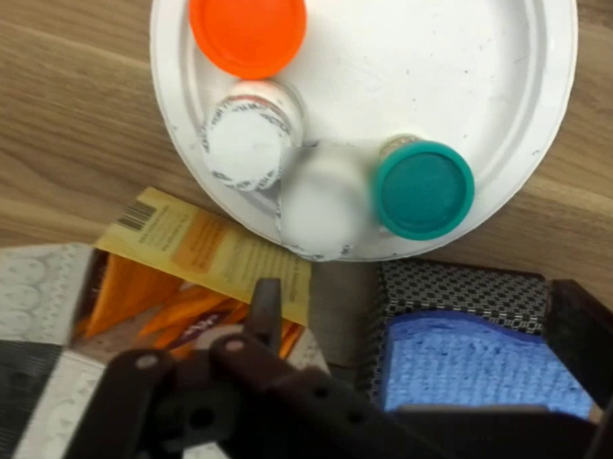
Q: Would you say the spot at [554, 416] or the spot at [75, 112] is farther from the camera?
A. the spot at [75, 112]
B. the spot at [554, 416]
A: A
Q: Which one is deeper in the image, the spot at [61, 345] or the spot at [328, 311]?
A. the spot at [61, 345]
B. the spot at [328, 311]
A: B
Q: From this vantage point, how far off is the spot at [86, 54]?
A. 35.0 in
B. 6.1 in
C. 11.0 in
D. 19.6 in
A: C
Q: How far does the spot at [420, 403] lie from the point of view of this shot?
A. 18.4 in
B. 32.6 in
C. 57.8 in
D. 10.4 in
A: D
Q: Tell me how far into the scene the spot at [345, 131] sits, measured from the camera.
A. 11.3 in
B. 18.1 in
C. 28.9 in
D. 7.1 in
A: A
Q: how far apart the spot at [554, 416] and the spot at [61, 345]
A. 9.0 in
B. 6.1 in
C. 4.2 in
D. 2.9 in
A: A
